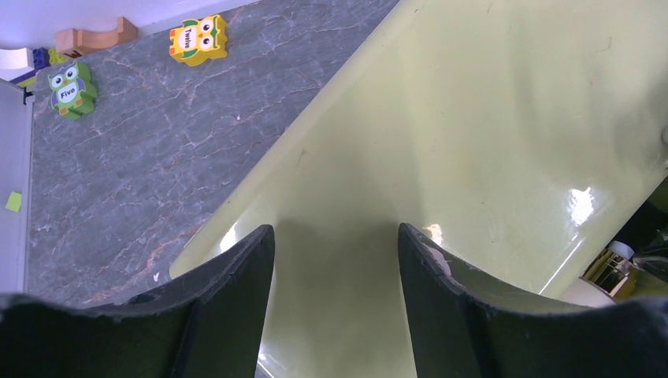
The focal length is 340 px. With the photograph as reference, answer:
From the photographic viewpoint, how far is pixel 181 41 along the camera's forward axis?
41.7cm

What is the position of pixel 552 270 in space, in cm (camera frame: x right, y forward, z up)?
(9.4, 14.8, -3.5)

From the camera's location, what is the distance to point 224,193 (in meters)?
0.387

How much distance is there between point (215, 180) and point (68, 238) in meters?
0.211

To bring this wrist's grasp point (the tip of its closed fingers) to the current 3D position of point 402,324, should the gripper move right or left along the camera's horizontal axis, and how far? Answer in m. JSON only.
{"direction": "right", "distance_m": 0.030}

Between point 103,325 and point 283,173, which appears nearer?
point 103,325

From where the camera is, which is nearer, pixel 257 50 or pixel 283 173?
pixel 283 173

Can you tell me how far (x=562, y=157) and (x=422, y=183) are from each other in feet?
0.204

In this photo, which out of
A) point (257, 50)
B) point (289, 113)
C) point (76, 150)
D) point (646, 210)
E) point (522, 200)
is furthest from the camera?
point (76, 150)

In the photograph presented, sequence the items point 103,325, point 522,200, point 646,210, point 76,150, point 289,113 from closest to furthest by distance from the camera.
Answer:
point 103,325
point 522,200
point 646,210
point 289,113
point 76,150

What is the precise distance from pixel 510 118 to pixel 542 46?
0.115 feet

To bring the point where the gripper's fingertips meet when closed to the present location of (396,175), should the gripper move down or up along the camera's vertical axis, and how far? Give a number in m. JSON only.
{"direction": "up", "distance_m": 0.025}

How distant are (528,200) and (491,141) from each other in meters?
0.030

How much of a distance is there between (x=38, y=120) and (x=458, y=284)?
0.600 meters

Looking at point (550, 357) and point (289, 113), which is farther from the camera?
point (289, 113)

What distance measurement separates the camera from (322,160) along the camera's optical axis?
0.513 feet

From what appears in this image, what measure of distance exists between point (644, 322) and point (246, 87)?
42.1 cm

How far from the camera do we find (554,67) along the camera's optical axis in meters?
0.149

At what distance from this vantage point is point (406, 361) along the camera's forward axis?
0.149 m

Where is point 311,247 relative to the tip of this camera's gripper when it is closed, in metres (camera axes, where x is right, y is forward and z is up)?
(-0.011, 0.005, -0.007)

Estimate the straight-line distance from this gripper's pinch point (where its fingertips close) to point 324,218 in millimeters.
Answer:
9

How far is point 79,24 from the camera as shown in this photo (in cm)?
46.3

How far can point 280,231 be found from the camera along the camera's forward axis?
6.12 inches

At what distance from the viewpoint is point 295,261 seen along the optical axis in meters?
0.154

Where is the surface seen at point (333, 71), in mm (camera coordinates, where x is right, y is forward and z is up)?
(-7, 385, 135)

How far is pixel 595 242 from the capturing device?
0.148m

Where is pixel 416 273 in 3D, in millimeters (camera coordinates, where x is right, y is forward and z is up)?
(26, 113, -28)
